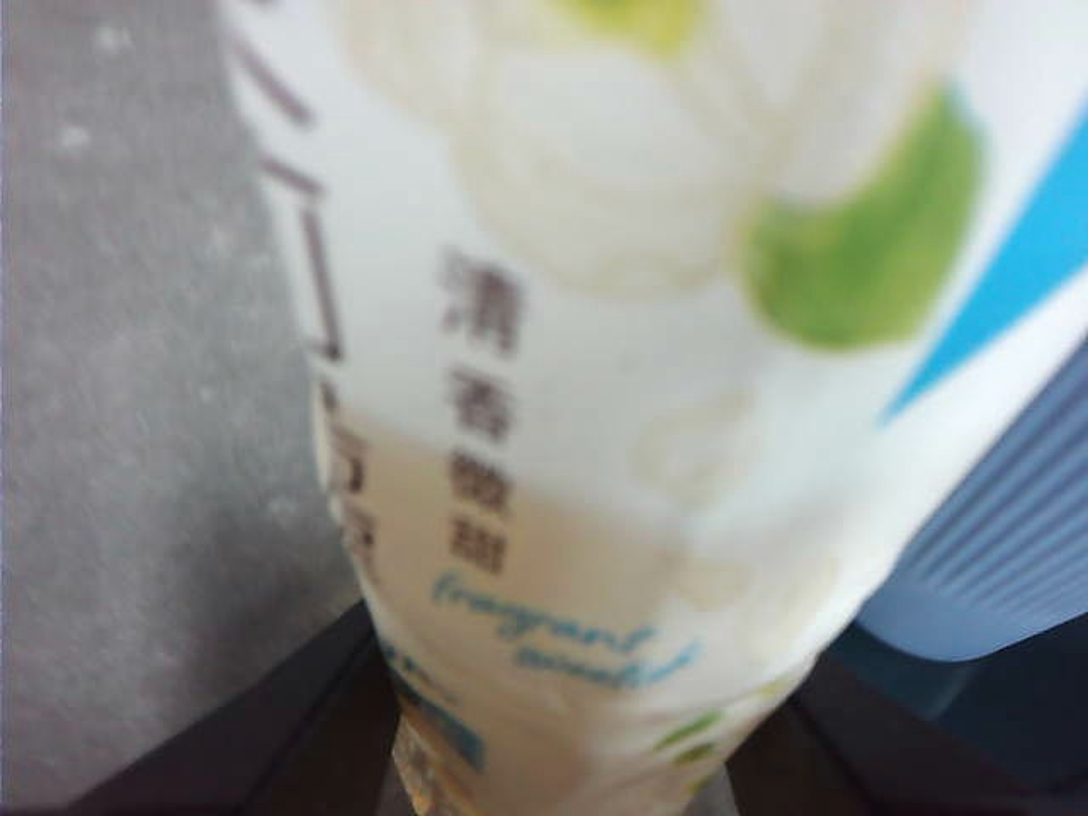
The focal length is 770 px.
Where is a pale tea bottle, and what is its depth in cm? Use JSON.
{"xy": [631, 390], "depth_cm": 4.7}
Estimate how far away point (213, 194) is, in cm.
26.2
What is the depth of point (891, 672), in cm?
17.6
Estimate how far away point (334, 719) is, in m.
0.087
